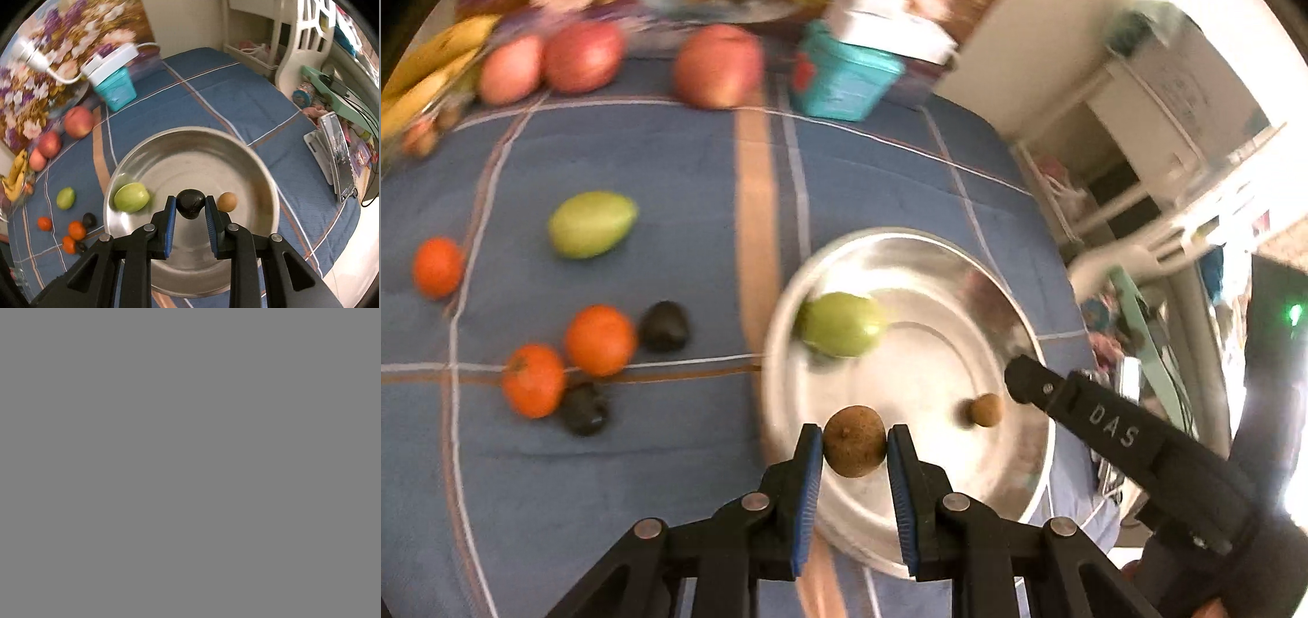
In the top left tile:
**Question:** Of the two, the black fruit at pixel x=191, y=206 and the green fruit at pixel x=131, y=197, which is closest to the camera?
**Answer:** black fruit

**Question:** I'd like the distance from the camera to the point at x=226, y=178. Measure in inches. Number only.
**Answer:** 8.0

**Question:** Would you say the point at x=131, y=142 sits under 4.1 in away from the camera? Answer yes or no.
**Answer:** no

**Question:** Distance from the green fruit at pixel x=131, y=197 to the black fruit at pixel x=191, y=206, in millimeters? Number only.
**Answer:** 98

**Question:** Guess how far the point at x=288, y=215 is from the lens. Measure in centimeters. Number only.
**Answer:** 16.8

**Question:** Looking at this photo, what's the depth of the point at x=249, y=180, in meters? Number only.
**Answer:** 0.188

